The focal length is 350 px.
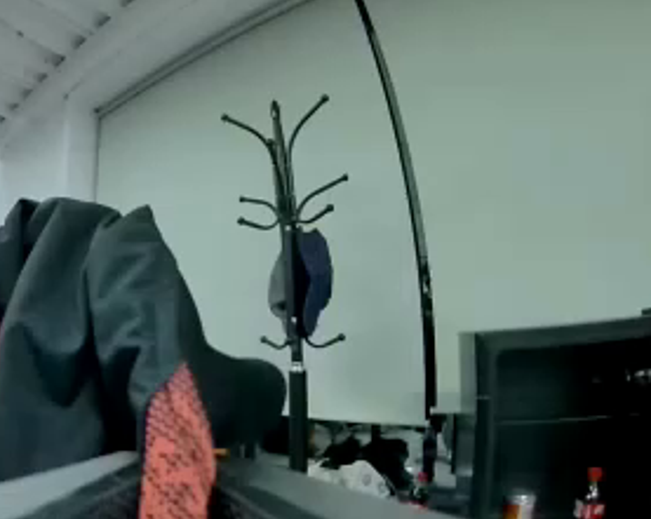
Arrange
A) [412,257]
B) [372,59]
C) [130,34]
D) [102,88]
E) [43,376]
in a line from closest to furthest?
[43,376] < [412,257] < [372,59] < [130,34] < [102,88]

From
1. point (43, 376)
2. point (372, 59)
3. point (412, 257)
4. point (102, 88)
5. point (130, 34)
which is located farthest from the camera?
point (102, 88)

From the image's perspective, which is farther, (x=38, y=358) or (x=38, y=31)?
(x=38, y=31)

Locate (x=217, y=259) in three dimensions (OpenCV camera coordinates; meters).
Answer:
(-0.456, -0.002, 1.486)

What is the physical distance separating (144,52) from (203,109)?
1.866 feet

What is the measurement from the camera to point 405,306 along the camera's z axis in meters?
1.225

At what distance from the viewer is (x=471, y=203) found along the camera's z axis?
121.5 cm

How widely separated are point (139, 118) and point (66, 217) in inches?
83.42

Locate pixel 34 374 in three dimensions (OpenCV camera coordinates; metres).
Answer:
(-0.091, 0.038, 0.084)

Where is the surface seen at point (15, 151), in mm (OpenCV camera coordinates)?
(-2365, -948, 2028)

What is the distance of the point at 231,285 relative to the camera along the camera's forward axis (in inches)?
56.78

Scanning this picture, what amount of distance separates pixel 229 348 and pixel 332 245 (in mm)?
588

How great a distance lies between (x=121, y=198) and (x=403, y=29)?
1.626 meters

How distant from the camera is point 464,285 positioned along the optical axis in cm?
118.3

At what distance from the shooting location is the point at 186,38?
1.658 meters

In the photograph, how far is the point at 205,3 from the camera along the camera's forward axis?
1.501m

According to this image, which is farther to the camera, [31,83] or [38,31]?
[31,83]

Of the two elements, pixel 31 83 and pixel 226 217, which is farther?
pixel 31 83

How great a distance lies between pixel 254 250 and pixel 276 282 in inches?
17.97

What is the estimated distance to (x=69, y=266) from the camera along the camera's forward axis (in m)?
0.100

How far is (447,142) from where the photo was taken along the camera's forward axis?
4.150 feet

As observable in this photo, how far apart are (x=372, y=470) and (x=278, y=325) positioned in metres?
0.616

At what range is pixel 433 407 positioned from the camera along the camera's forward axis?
3.754 feet
